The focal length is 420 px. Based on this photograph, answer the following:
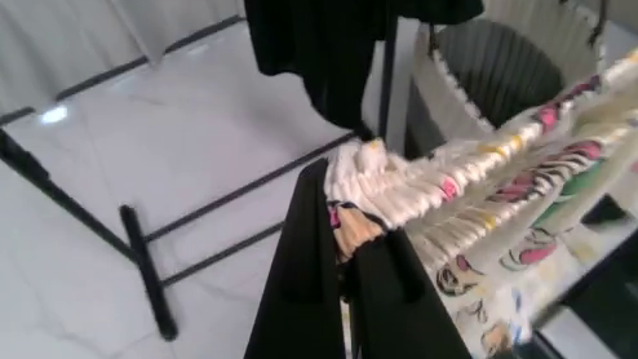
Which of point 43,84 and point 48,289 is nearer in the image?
point 48,289

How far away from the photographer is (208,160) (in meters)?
1.252

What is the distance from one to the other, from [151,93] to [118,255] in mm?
576

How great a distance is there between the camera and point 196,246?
110.7 centimetres

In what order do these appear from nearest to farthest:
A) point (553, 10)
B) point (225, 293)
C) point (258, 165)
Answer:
1. point (553, 10)
2. point (225, 293)
3. point (258, 165)

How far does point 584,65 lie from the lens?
83.1 centimetres

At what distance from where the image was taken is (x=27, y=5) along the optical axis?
117.0 cm

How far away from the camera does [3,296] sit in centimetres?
104.5

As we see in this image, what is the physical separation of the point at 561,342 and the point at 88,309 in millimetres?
1018

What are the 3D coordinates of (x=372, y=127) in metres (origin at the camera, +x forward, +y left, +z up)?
(1.262, -0.158, 0.155)

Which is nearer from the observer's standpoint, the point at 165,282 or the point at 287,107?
the point at 165,282

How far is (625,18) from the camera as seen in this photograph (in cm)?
148.2

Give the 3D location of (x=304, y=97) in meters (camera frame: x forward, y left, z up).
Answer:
(1.373, 0.049, 0.267)

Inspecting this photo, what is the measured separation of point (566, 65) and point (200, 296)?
0.984 metres

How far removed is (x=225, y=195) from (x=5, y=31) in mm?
801

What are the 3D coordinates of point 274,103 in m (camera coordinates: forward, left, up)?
(1.361, 0.145, 0.245)

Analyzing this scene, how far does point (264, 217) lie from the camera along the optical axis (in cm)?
114.7

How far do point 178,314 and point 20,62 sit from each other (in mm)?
917

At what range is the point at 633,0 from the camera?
4.735 feet

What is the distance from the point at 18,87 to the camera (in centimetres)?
126.1

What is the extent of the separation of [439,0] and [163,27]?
1.146 m

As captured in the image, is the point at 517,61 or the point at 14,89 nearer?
the point at 517,61

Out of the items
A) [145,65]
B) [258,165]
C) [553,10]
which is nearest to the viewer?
[553,10]
